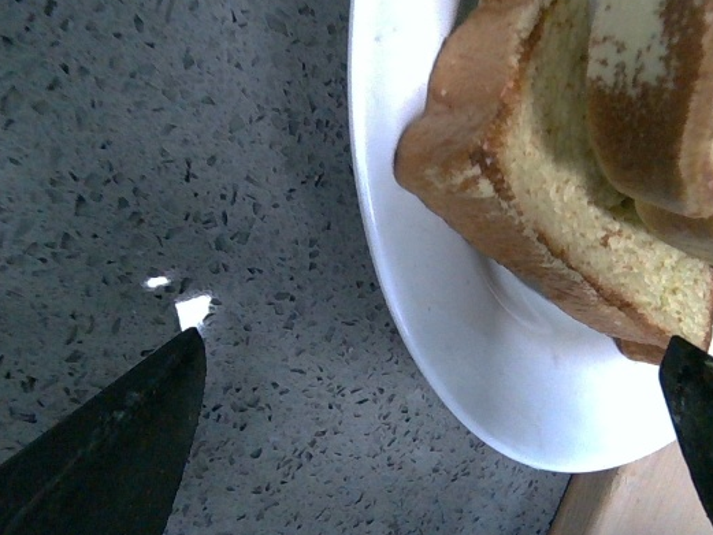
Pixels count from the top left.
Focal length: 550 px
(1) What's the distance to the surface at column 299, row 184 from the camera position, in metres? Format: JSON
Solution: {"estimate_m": 0.115}
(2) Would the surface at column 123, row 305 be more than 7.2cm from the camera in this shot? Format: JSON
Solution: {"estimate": true}
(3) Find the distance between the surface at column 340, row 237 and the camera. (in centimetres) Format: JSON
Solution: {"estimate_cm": 12.4}
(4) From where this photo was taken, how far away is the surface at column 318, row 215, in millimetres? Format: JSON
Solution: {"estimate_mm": 119}
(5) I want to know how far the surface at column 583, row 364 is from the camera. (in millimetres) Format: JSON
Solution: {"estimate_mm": 147}
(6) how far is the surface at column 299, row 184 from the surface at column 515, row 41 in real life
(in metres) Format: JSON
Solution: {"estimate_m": 0.051}
